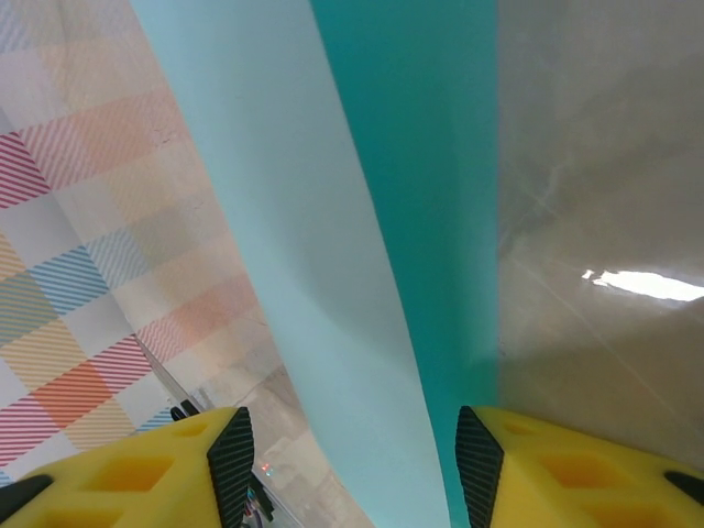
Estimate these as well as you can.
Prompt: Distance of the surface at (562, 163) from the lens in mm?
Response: 56mm

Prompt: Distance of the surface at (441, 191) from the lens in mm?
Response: 73mm

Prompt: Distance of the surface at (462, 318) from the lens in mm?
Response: 85mm

